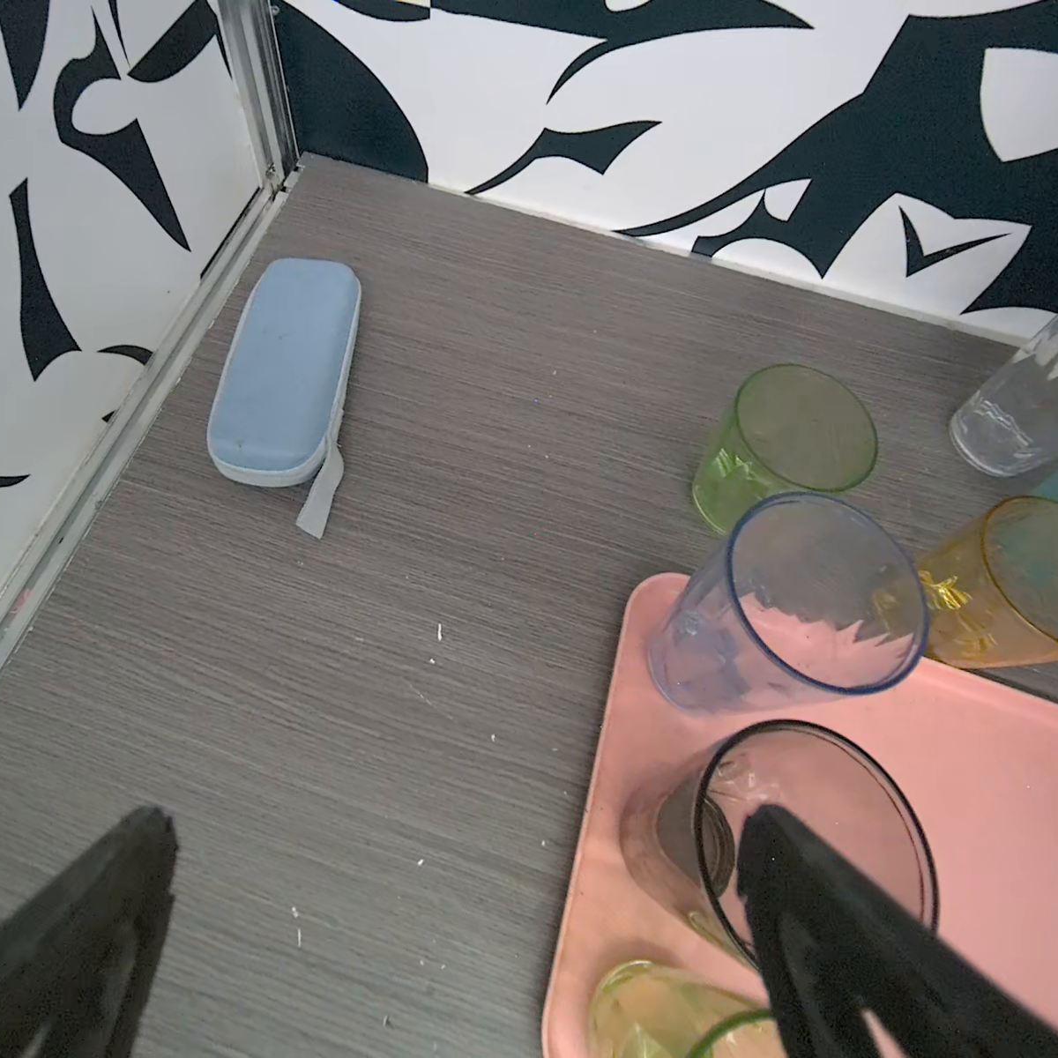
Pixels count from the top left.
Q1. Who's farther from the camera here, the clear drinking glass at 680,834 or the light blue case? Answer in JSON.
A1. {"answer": "light blue case"}

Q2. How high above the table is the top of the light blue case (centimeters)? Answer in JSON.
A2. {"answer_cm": 4.2}

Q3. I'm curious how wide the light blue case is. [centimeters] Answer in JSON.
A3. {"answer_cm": 8.4}

